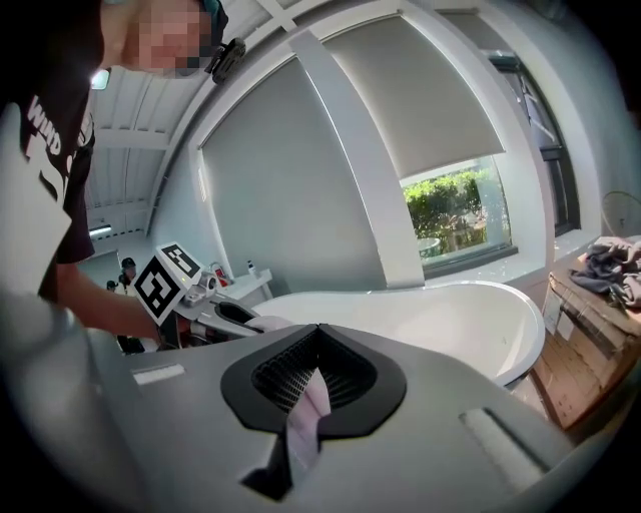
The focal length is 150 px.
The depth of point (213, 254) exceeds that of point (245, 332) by 127 cm.
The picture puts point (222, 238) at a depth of 151 cm.
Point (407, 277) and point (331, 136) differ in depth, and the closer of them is point (407, 277).
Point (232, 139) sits 116 cm from the camera.
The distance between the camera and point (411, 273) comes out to 72 cm.
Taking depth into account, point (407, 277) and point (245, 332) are 78 cm apart.
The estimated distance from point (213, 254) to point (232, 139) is 120 cm.
